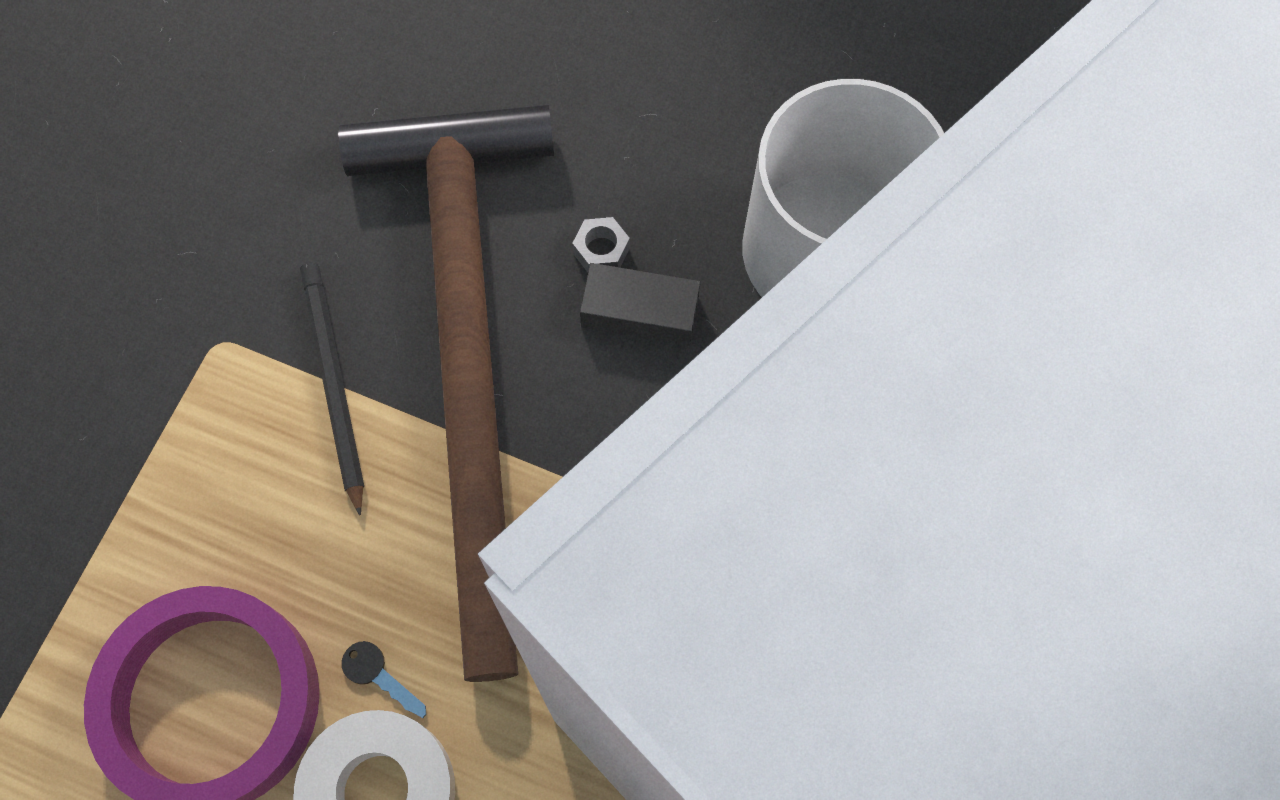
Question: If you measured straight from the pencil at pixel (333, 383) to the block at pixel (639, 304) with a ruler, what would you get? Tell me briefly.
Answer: Best guess: 15.8 cm.

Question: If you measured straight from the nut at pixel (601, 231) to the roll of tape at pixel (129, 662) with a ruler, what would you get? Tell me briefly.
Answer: Best guess: 31.1 cm.

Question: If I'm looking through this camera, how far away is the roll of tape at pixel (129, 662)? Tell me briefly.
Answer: That's 60.3 cm.

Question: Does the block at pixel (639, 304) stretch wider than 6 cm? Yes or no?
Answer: no

